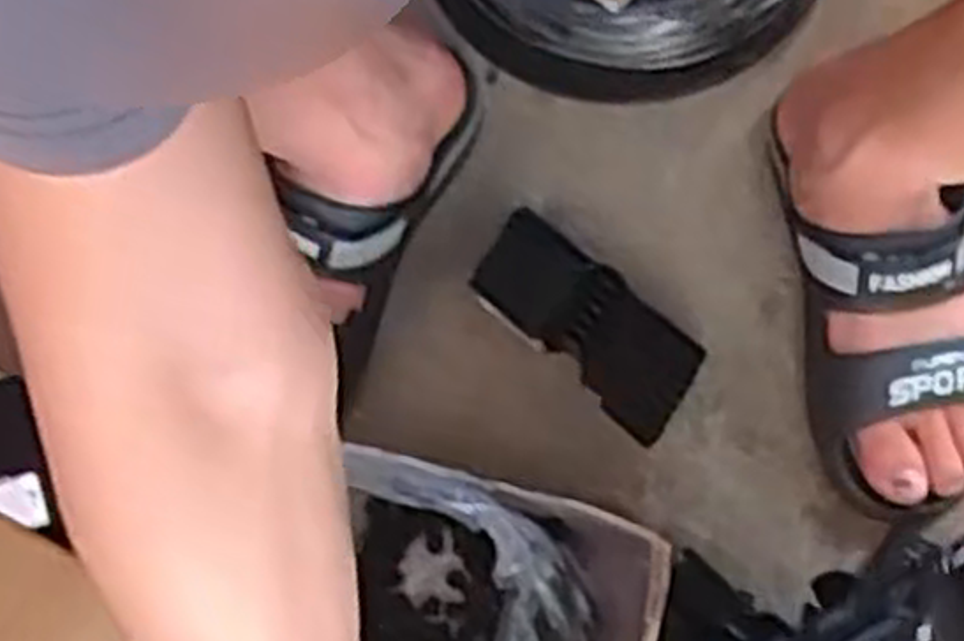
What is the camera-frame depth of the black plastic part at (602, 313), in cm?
71.7
